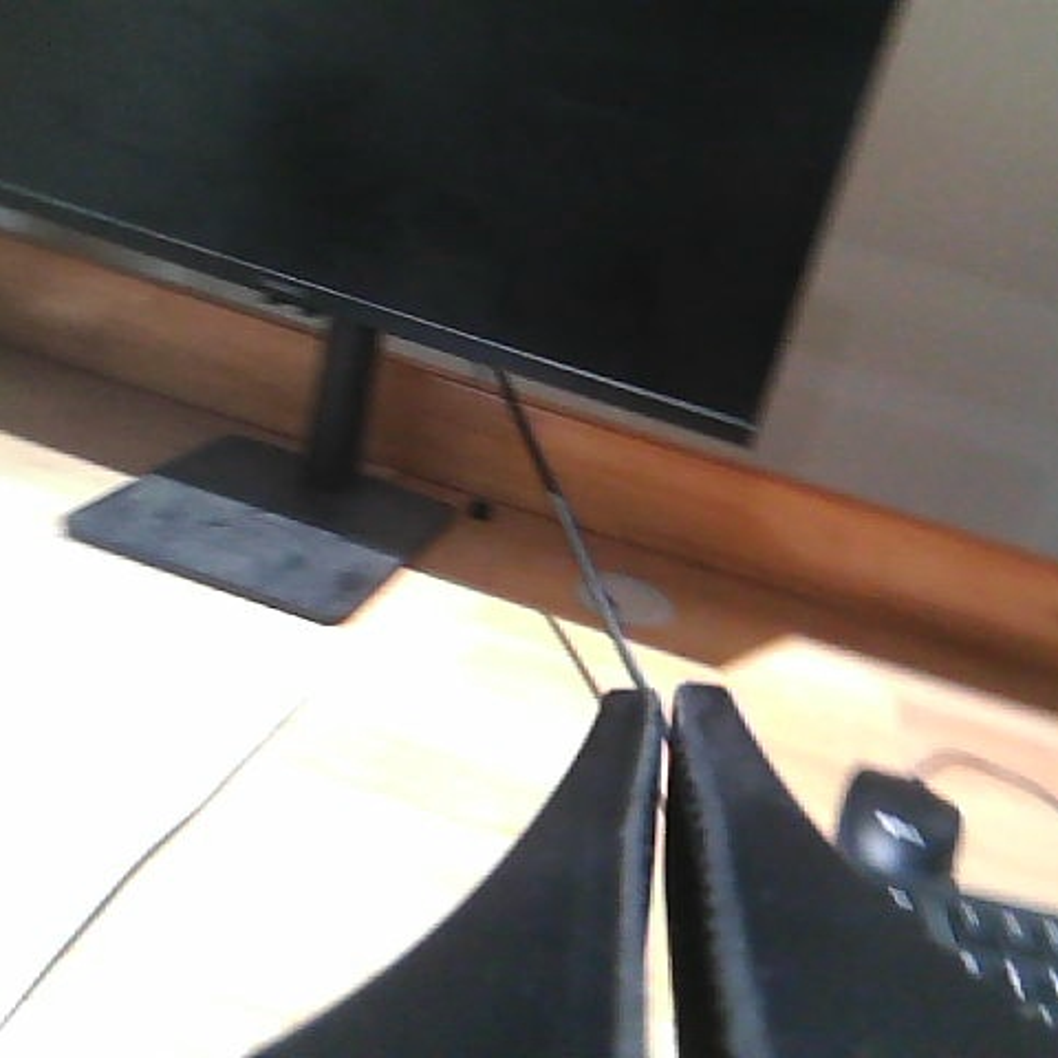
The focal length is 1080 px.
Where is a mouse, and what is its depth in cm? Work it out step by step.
Pixel: (900, 832)
Edge pixels: (841, 818), (957, 845)
Span in pixels = sqrt((957 - 841)**2 + (845 - 818)**2) = 119 px
Real span ~ 5.3 cm
Depth = focal length * real span / span in pixels = 1080 * 5.3 / 119 = 48.1 cm
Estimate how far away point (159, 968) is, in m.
0.39
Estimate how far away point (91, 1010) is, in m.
0.36
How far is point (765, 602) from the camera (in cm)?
73.8
